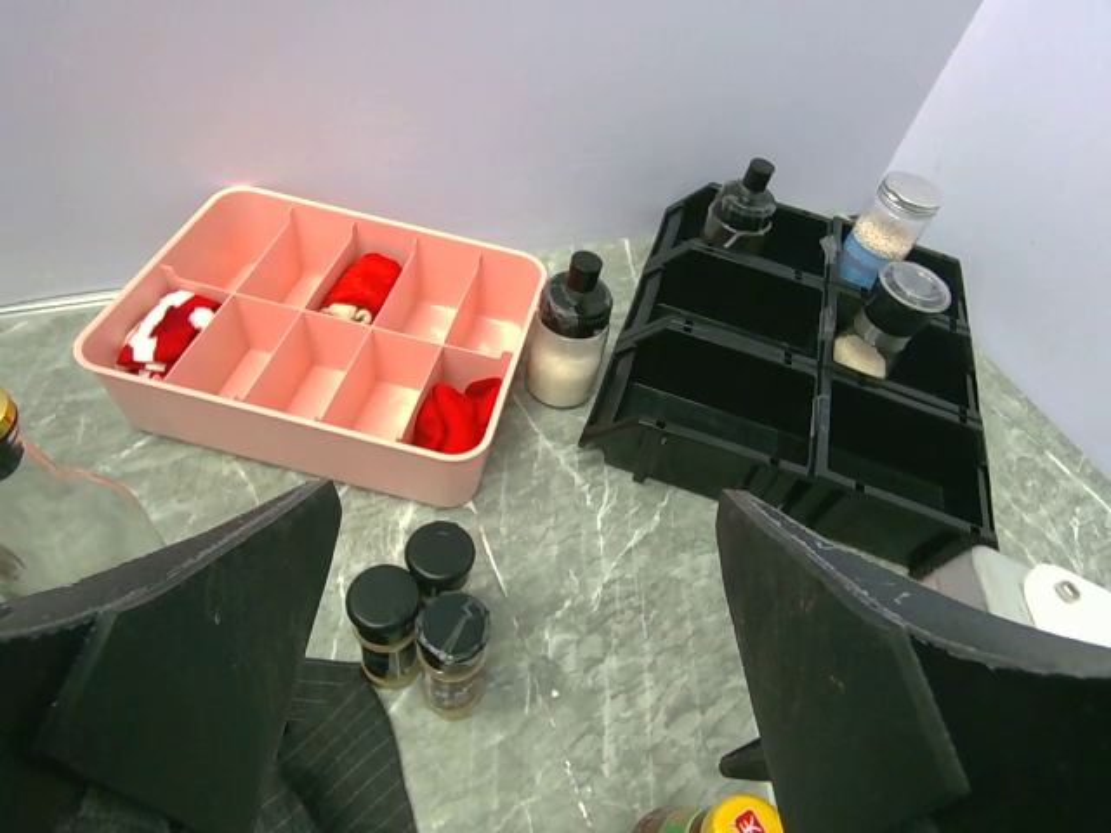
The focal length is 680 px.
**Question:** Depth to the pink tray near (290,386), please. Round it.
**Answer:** 22 inches, roughly.

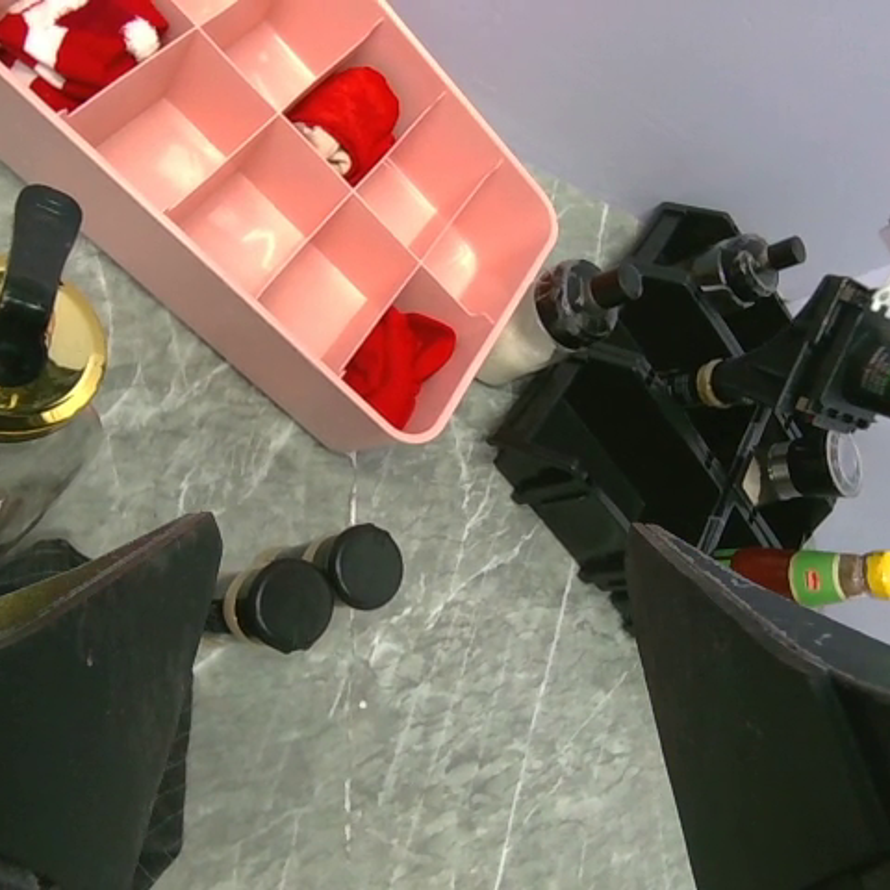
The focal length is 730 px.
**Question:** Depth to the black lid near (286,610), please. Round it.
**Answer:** 12 inches, roughly.

